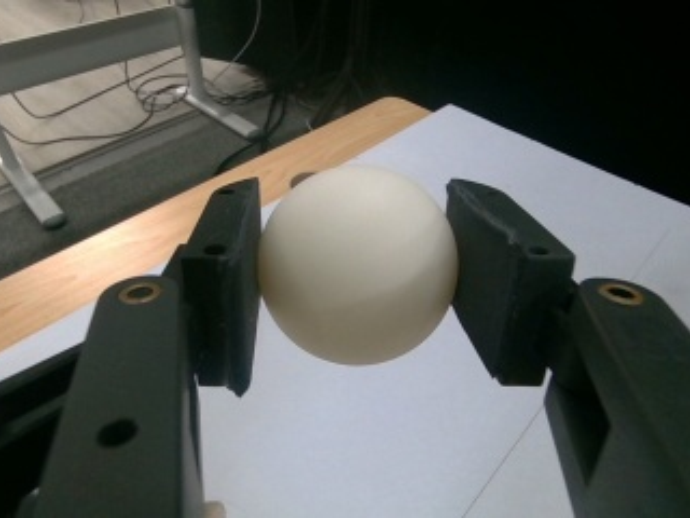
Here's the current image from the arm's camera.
What's the distance from my viewpoint to the surface at column 479, row 406? Round it.
Estimated at 0.3 meters.
What distance is the surface at column 555, row 78 from the camera at? Round it.
It's roughly 1.2 meters from the lens.
The surface at column 240, row 346: more than 0.046 meters from the lens or not?
Yes
How far is the surface at column 59, row 50 beyond the surface at column 563, row 63 as seen from the camera? Round it.
The surface at column 59, row 50 is 0.4 meters farther back.
Tell me the distance from the camera to the surface at column 509, row 37. Round it.
I'd say 1.3 meters.
How far does the surface at column 270, row 126 lie from the point of view of this shot? Round it.
Its depth is about 2.0 meters.
